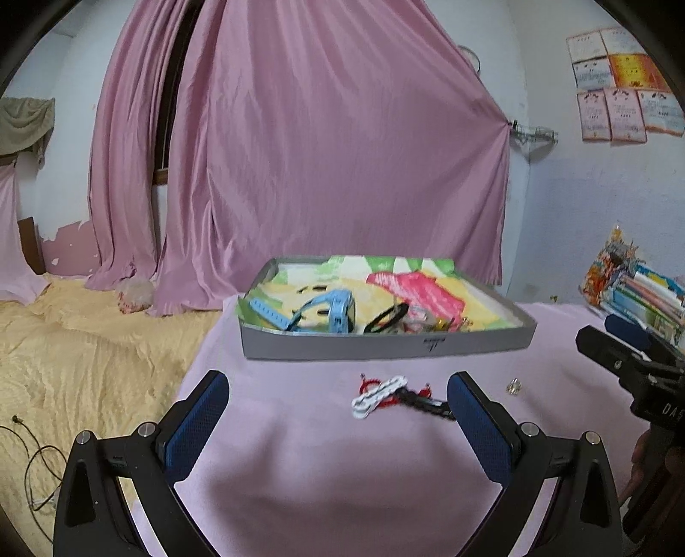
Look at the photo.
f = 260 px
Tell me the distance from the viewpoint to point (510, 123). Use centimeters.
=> 90.8 centimeters.
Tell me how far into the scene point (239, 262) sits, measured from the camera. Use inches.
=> 34.8 inches.
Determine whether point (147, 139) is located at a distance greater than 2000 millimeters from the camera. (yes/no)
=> No.
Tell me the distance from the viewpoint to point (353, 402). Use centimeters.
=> 18.3 centimeters.
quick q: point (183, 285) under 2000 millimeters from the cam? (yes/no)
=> Yes.
